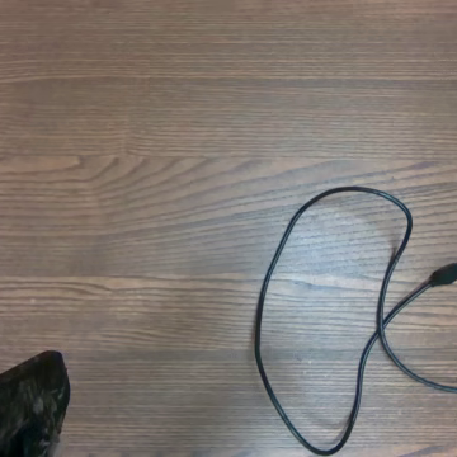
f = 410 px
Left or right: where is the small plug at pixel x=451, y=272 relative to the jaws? right
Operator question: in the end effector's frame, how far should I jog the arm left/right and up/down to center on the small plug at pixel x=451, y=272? right: 18.0 cm; down: 15.0 cm
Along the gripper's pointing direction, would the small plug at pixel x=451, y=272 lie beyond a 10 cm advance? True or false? true
